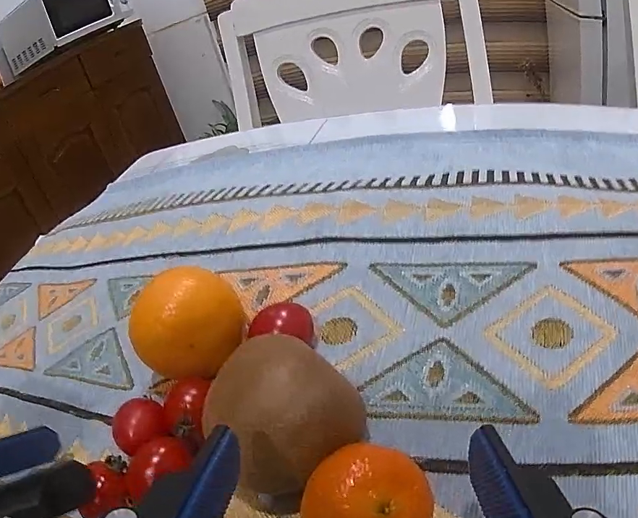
Operator: Is the spot at (438,412) less than 30 centimeters out from the lens?
A) No
B) Yes
Robot: B
Operator: Which one's nearer, the spot at (218,473) or the spot at (42,298)?
A) the spot at (218,473)
B) the spot at (42,298)
Robot: A
Operator: Estimate depth: the spot at (173,314).
A) 5.0 centimeters
B) 37.0 centimeters
C) 19.0 centimeters
D) 9.8 centimeters
Robot: C
Operator: Say the depth of the spot at (581,221).
A) 38.1 centimeters
B) 22.3 centimeters
Robot: B
